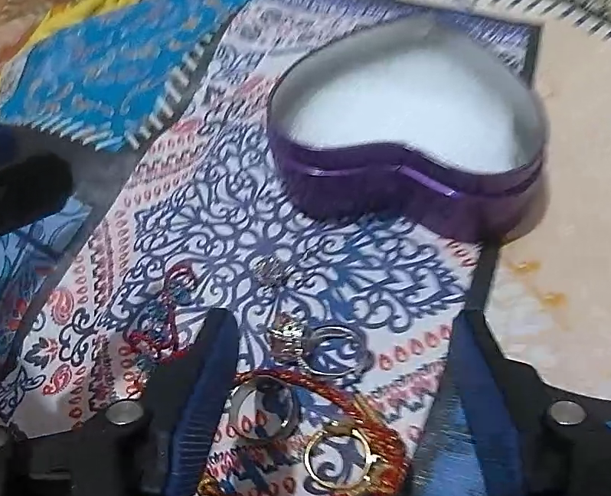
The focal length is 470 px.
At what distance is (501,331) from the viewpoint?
13.5cm

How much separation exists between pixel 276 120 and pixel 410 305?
0.079m

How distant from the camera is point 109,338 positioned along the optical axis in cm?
16.4

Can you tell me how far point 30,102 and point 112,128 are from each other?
0.378 feet

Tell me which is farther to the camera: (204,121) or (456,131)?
(204,121)

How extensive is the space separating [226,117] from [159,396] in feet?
0.553

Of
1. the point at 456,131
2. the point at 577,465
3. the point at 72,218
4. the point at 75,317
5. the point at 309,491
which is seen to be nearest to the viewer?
the point at 577,465

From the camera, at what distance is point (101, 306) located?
180 mm

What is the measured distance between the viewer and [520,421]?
0.244ft

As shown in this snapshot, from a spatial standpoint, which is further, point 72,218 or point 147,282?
point 72,218

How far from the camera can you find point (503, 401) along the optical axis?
0.080 meters

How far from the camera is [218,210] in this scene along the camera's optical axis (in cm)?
18.6

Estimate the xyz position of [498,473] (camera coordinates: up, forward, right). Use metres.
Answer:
(-0.043, 0.076, 0.035)

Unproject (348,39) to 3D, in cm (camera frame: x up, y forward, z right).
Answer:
(8.6, 18.2, 1.7)

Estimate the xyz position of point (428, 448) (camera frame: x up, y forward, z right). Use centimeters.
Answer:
(-5.6, 11.9, 3.3)

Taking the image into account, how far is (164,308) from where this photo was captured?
6.58 inches

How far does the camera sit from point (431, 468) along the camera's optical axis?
115 mm

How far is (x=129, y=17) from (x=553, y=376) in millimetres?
340

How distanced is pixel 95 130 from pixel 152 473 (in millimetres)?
213

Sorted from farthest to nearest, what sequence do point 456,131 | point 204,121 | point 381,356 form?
point 204,121 > point 456,131 > point 381,356

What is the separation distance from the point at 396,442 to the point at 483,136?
0.352 ft

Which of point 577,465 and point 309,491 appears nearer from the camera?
point 577,465

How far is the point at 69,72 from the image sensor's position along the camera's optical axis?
289 millimetres
